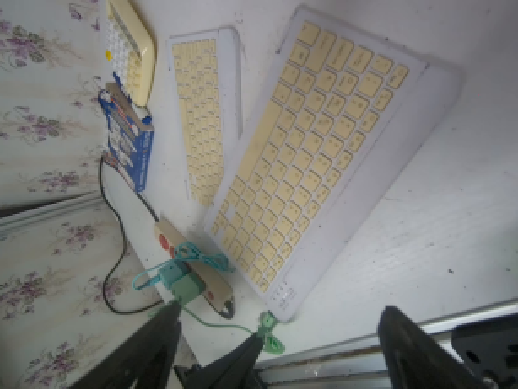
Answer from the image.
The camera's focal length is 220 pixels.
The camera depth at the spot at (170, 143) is 42.9 centimetres.
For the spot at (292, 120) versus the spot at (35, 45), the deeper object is the spot at (35, 45).
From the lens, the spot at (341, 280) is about 25.6 centimetres away.
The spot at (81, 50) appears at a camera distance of 55.1 centimetres.
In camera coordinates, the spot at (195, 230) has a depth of 46.9 centimetres.
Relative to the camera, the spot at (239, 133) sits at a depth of 29.5 centimetres.
